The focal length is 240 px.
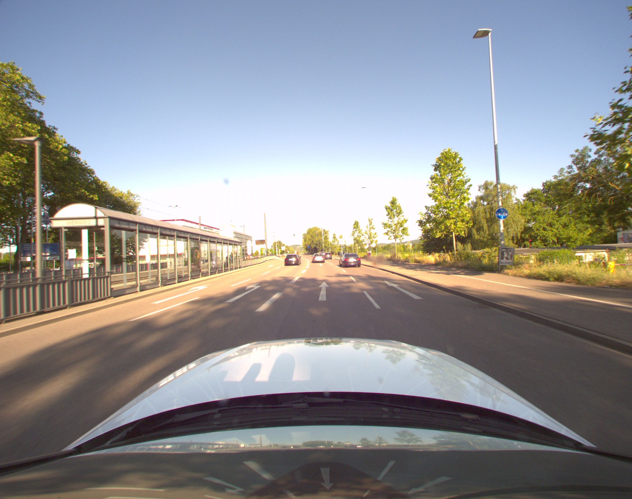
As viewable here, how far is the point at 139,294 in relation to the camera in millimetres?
8995

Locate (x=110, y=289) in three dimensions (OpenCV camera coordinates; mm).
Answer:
(-7239, 1407, 8137)

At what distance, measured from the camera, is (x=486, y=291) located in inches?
295

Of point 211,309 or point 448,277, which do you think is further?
point 448,277

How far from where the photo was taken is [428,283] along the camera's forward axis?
10.4 m

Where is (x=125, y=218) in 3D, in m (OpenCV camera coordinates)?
(-7.59, -1.15, 9.21)

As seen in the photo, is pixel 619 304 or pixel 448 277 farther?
pixel 448 277

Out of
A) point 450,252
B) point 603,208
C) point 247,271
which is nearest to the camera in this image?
point 450,252

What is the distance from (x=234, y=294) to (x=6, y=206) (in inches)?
1018

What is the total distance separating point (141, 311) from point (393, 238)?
28.3 meters

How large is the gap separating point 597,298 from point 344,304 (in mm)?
6225

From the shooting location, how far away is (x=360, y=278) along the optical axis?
13.5 metres

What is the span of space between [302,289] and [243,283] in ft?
13.6

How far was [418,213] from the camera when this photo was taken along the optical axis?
62.8 feet

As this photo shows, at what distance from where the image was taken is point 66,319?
19.5ft

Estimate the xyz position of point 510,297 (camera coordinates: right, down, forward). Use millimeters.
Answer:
(5279, 1343, 6554)

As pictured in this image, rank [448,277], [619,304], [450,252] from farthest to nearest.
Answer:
[450,252]
[448,277]
[619,304]

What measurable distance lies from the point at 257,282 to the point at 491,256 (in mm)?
12948

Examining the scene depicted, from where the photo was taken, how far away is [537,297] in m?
6.32

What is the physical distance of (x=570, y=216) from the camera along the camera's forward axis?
50.2 metres

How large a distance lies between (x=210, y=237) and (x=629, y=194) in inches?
769

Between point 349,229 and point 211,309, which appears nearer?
point 211,309

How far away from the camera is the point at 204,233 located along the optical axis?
53.9 ft
